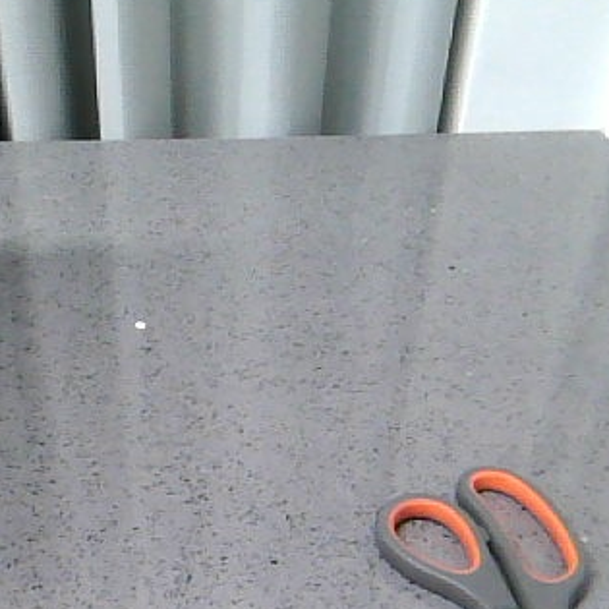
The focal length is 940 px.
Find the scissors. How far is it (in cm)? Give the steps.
Position in the image: (497, 580)
Edge pixels: (407, 493), (581, 597)
Size in the image = sqrt((581 - 407)**2 + (597 - 493)**2) = 203 px
Physical size ~ 7.8 cm
Depth = focal length * physical size / size in the image = 940 * 7.8 / 203 = 36.1 cm
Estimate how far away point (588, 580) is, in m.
0.377
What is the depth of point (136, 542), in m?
0.392
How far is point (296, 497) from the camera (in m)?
0.413
